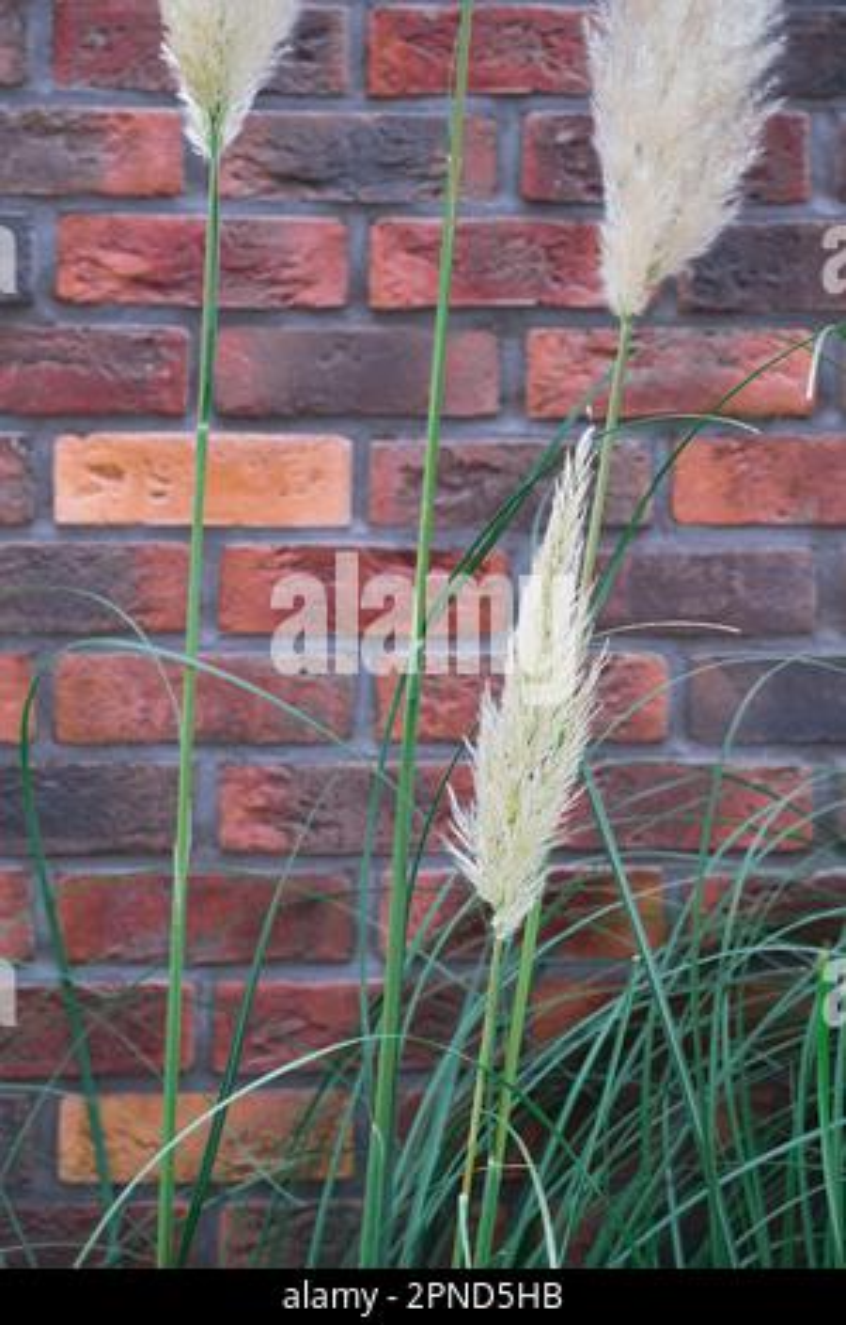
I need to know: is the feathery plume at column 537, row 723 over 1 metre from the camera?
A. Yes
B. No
A.

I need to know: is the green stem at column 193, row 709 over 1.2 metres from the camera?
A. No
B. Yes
B.

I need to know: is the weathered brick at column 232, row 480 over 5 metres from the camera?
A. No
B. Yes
A.

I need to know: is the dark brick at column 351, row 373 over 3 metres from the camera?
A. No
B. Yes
A.

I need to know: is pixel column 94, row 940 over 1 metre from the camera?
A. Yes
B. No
A.

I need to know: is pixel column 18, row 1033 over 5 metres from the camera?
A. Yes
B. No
B.

